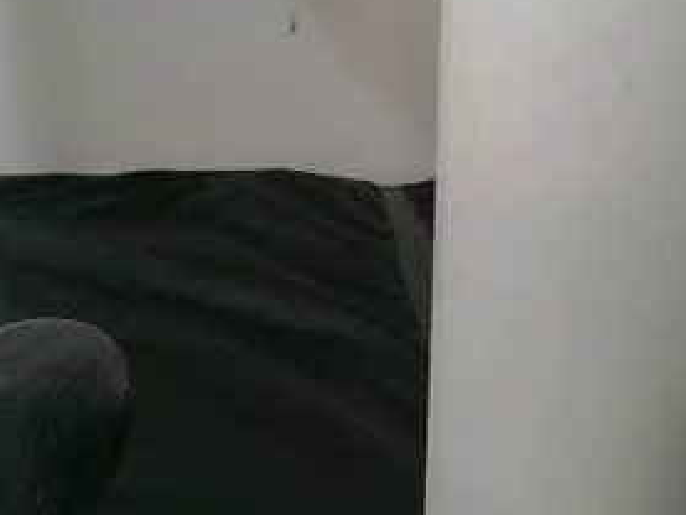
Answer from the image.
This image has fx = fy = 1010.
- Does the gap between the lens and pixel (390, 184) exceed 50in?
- No.
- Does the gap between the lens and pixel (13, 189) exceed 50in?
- No.
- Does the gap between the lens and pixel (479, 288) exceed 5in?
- No.
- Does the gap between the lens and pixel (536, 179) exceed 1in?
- Yes.
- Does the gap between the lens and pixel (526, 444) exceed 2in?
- Yes.
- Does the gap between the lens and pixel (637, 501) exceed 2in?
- Yes.
